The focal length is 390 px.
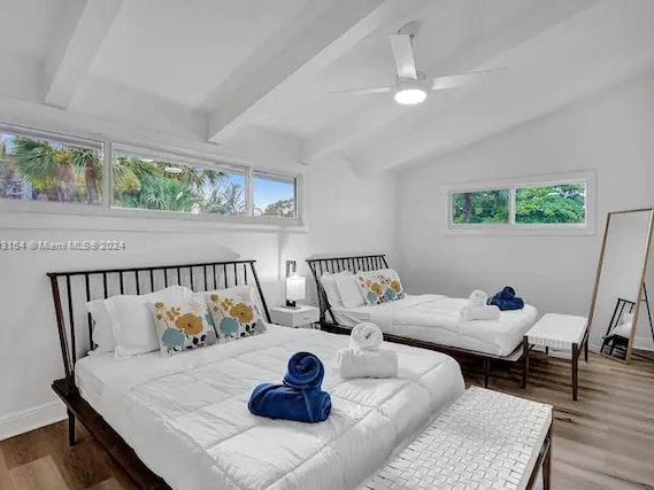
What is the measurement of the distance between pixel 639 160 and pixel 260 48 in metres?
4.28

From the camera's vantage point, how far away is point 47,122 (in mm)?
2783

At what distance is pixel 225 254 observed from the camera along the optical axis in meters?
3.82

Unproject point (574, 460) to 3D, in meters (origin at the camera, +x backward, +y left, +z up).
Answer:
(-2.31, -1.48, -1.29)

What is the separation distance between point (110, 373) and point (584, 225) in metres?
5.08

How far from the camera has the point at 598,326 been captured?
4.43 metres

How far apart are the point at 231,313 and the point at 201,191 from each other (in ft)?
4.53

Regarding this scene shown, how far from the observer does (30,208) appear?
2744mm

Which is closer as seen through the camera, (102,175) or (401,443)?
(401,443)

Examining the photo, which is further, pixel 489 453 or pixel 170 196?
pixel 170 196

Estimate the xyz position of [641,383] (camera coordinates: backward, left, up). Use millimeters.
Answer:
(-3448, -2818, -1244)

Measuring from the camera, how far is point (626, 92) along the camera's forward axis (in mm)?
4352

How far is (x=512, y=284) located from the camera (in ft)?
16.9

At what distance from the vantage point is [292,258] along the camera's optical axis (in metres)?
4.51

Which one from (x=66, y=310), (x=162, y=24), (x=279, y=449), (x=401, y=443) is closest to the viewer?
(x=279, y=449)

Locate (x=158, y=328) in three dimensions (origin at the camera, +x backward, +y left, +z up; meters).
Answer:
(-2.67, 1.14, -0.57)

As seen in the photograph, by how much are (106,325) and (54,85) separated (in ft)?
5.25

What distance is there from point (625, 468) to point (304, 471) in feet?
6.77

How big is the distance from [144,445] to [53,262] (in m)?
1.70

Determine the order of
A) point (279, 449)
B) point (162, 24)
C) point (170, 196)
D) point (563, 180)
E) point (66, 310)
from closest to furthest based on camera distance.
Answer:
point (279, 449)
point (162, 24)
point (66, 310)
point (170, 196)
point (563, 180)

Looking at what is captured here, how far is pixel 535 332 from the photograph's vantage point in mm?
3399

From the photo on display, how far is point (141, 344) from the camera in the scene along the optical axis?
8.68 ft

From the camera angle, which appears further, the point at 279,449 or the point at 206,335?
the point at 206,335
